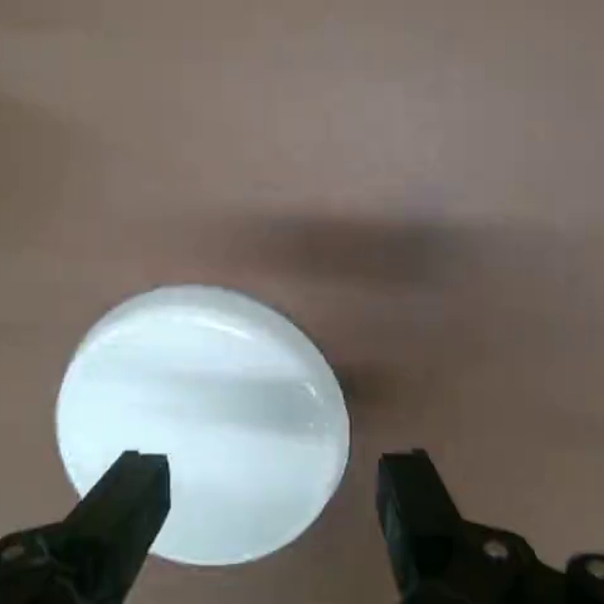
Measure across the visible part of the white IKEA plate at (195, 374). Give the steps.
Physical size ≈ 17.3 cm
Edges: (89, 331), (318, 515)
Size in the image = sqrt((318 - 89)^2 + (515 - 331)^2) = 294 px
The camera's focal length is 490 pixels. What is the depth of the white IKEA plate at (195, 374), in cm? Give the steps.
Distance from the camera = focal length * physical size / size in the image = 490 * 17.3 / 294 = 28.8 cm
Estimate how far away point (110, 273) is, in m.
0.292
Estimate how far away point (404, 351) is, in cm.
28.2
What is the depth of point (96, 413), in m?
0.285
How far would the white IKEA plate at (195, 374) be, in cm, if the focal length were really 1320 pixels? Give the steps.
Distance from the camera = focal length * physical size / size in the image = 1320 * 17.3 / 294 = 77.7 cm
